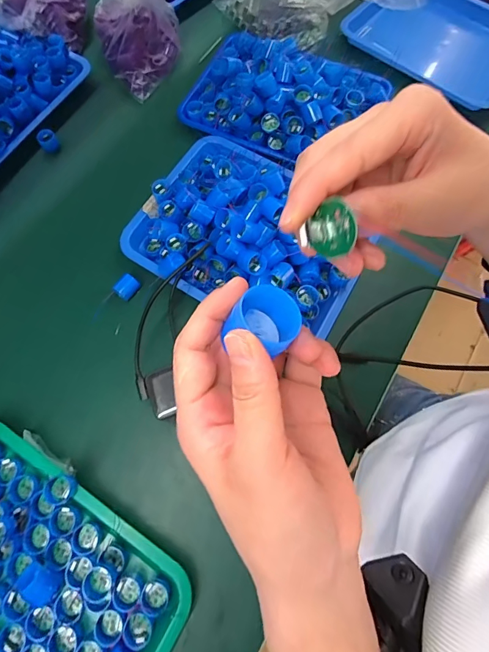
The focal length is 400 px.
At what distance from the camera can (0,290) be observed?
0.637 metres

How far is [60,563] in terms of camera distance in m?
0.490

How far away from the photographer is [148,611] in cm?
48.2

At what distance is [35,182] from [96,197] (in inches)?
4.16

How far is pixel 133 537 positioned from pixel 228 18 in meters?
0.914

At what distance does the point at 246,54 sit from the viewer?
64.2 cm

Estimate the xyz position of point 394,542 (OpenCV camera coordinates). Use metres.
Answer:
(0.114, 0.162, 0.361)

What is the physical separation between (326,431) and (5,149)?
66.5 centimetres

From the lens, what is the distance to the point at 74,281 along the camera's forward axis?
71.1cm

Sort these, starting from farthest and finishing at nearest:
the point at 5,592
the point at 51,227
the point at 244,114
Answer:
the point at 51,227 > the point at 244,114 > the point at 5,592

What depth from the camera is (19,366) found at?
0.661 meters

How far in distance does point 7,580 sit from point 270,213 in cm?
52.3

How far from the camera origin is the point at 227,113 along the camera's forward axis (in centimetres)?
62.3

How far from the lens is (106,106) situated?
651 mm

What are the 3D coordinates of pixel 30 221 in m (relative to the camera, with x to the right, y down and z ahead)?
(-0.372, -0.184, 0.651)

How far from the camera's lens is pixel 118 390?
0.742 m

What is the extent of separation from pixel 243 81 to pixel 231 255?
30.2cm

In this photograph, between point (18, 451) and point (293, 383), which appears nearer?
point (293, 383)

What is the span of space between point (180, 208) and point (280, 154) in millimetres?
197

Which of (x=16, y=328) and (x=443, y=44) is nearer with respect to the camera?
(x=16, y=328)

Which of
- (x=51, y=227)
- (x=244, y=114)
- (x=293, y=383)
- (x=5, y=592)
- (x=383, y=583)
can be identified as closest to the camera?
(x=293, y=383)

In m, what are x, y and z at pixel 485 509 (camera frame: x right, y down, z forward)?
(0.126, 0.093, 0.246)

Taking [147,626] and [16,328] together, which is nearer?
[147,626]
